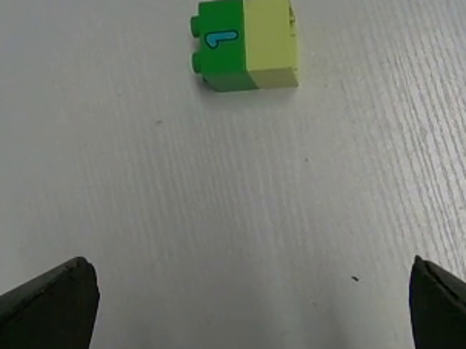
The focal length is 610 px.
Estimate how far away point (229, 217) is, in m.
0.278
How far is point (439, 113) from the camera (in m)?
0.269
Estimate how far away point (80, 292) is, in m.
0.138
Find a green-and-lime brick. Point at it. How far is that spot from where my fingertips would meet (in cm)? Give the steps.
Where the fingertips would meet: pixel (251, 274), depth: about 14.9 cm
Green-and-lime brick: pixel (248, 36), depth: about 25.0 cm
Forward = object depth - fingertip depth = 25.0 - 14.9 = 10.1 cm
Right of the fingertips: about -0.6 cm
Down from the fingertips: about -8.8 cm
Distance = sqrt(forward^2 + right^2 + down^2) = sqrt(10.1^2 + (-0.6)^2 + (-8.8)^2) = 13.4 cm
